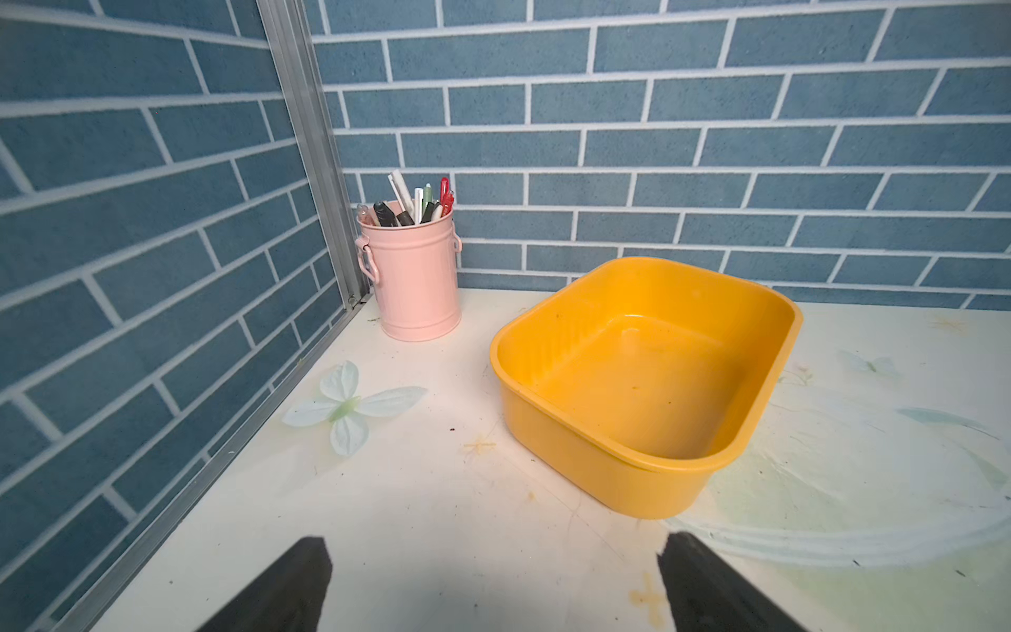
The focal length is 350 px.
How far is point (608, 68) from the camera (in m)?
0.36
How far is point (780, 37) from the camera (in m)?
0.33
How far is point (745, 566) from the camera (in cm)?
19.4
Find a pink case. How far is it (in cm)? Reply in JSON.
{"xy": [408, 253], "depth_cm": 33.8}
